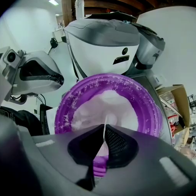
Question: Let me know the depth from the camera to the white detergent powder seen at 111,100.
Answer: about 151 millimeters

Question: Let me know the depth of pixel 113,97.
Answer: about 149 millimeters

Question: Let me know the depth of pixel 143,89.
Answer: about 85 millimeters

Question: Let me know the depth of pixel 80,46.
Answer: about 244 millimeters

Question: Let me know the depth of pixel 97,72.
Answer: about 379 millimeters

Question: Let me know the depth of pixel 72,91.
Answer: about 87 millimeters

